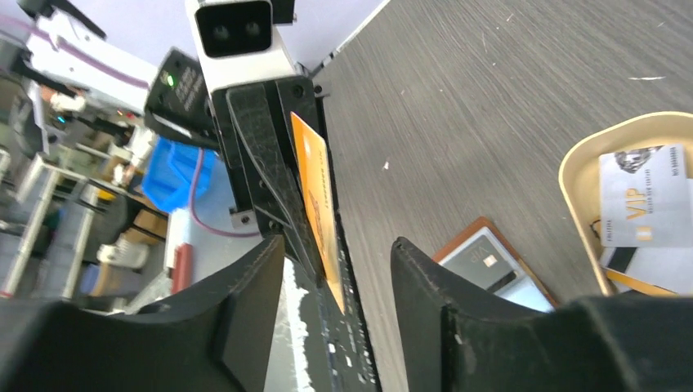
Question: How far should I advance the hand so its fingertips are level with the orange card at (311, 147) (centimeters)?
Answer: About 3.9 centimeters

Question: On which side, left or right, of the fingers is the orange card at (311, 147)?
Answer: Left

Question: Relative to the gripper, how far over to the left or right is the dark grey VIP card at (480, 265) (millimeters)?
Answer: 142 millimeters to the right

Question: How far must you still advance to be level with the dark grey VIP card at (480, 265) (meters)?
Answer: About 0.095 meters

